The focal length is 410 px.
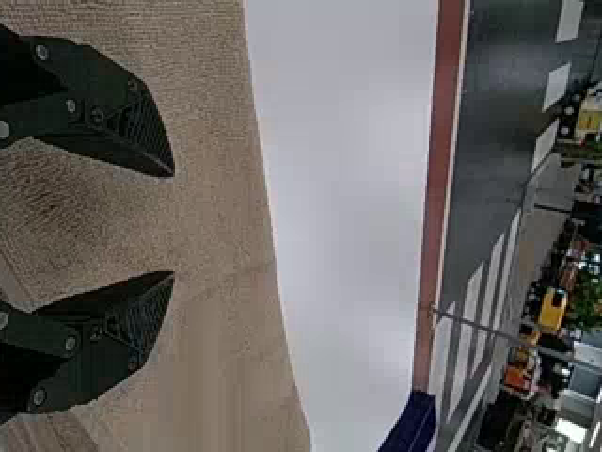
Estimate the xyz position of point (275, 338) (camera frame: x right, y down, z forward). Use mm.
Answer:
(-20, 91, 334)

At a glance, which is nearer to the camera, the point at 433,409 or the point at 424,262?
the point at 433,409

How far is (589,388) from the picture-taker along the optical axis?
8.102 m

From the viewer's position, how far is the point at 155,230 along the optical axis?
0.769ft

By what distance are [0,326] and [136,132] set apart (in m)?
0.081

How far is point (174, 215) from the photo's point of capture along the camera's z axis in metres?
0.241

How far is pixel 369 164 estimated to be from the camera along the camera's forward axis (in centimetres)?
43.5

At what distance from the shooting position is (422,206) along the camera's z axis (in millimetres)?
582

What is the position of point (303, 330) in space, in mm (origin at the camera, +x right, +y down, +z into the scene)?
(3, 104, 407)

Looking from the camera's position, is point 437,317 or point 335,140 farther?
point 437,317

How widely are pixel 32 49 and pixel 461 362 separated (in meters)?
5.602

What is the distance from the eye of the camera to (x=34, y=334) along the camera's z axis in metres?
0.115

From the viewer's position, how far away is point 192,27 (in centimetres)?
22.2

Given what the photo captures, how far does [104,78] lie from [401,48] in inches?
14.41

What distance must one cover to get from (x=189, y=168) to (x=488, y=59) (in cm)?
376.0

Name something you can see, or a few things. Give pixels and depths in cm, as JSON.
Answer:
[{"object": "towel", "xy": [217, 226], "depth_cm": 26.3}]

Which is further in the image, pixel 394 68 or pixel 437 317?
pixel 437 317

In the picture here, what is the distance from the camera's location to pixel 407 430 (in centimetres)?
204.7
